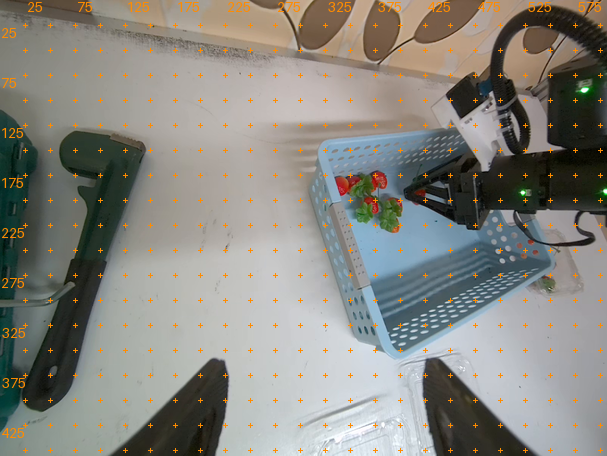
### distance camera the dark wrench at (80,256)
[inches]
8.7

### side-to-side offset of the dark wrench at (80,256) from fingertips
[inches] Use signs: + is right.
-8.4

